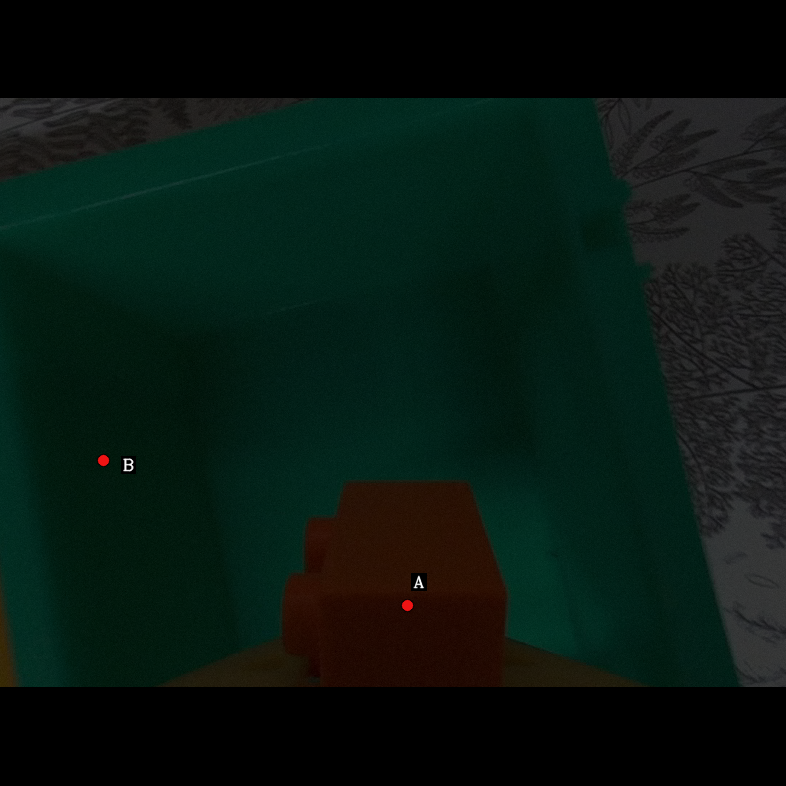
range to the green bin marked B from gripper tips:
3.0 inches
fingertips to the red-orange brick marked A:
1.6 inches
